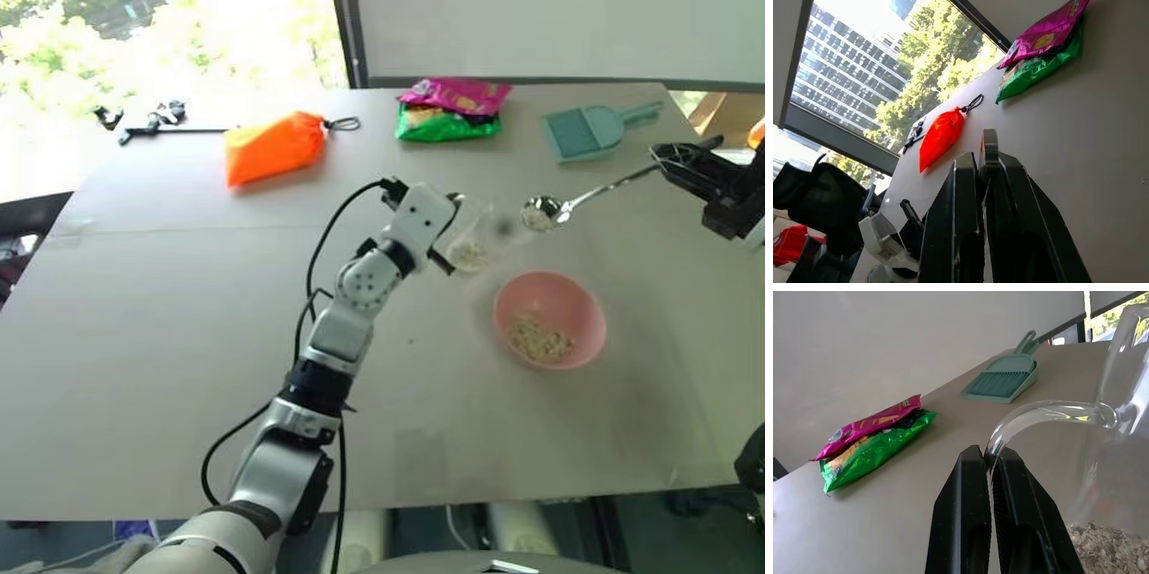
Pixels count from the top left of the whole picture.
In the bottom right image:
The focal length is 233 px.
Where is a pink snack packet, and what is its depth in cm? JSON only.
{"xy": [869, 425], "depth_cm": 38.7}
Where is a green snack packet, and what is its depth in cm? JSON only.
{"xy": [876, 449], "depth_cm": 33.8}
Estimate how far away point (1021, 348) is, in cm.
47.2
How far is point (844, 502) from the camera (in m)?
0.296
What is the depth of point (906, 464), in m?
0.324
